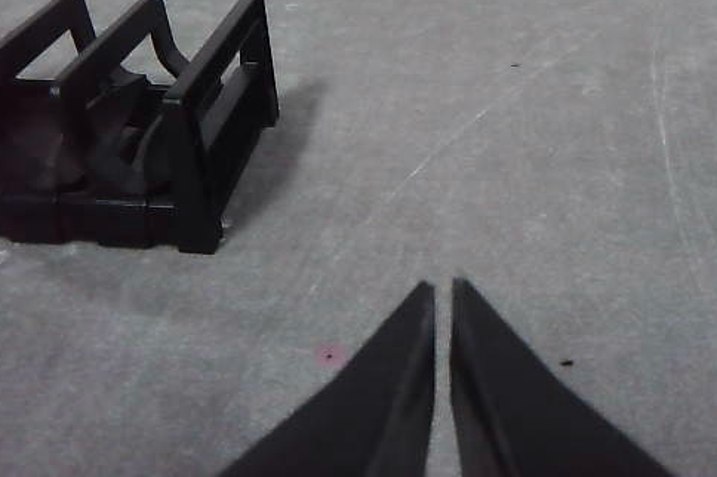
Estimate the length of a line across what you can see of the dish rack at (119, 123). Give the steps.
True size: about 10.5 cm
Edge pixels: (117, 18), (117, 246)
Apparent size = 246 - 18 = 228 px
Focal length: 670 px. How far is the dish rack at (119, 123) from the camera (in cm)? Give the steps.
Depth = focal length * true size / apparent size = 670 * 10.5 / 228 = 30.9 cm
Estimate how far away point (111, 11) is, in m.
0.509
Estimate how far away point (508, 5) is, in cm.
54.0
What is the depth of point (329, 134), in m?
0.377
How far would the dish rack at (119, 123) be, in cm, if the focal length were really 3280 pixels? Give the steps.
Depth = focal length * true size / apparent size = 3280 * 10.5 / 228 = 151.1 cm
